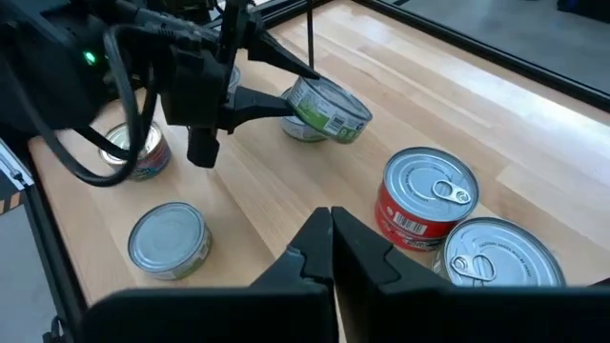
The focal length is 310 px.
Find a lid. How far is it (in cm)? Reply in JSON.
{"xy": [497, 256], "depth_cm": 24.3}
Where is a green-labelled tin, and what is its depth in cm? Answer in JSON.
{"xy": [329, 109], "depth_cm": 28.7}
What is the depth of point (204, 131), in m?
0.293
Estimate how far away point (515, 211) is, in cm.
38.2
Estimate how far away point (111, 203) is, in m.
0.426
